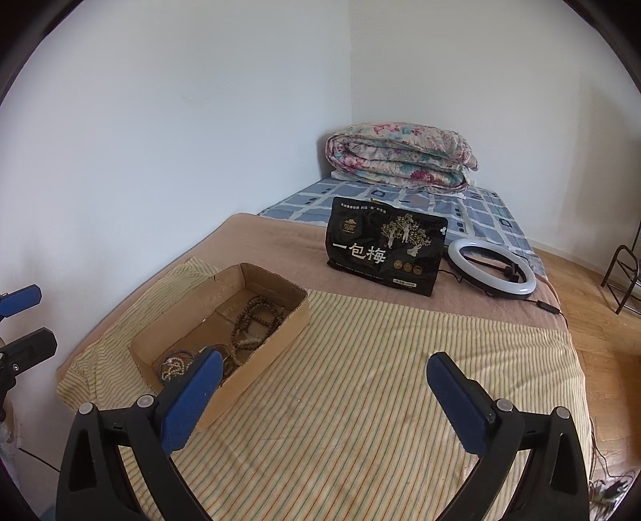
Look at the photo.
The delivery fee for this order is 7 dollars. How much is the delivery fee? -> 7 dollars
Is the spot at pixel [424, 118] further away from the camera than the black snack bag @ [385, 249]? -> yes
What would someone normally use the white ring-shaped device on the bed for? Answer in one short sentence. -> It looks like a ring light, which is used to give even lighting for photos or videos.
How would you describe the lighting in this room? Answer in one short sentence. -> The room is lit by soft, fairly even light.
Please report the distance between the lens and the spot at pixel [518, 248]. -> It's 62.7 cm away.
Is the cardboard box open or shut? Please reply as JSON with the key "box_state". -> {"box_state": "open"}
